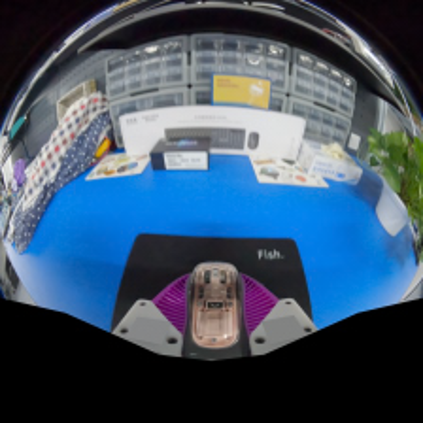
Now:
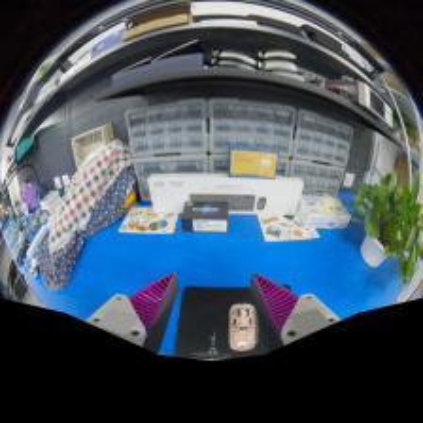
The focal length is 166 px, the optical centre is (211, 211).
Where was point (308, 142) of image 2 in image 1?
[307, 81]
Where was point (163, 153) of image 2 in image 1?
[139, 91]
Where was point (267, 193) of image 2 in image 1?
[260, 128]
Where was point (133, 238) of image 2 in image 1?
[98, 184]
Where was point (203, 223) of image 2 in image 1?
[176, 158]
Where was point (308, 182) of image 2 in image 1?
[310, 126]
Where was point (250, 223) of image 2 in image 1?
[239, 163]
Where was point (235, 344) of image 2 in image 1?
[199, 335]
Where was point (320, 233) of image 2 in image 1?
[327, 182]
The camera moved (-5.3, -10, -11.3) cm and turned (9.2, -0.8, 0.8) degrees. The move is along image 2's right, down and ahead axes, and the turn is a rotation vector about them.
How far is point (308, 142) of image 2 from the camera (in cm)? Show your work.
In image 1: (307, 81)
Lens distortion: too large to triangulate
Estimated depth ≈ 47.6 cm
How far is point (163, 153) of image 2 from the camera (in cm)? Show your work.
In image 1: (139, 91)
Lens distortion: too large to triangulate
Estimated depth ≈ 54.1 cm
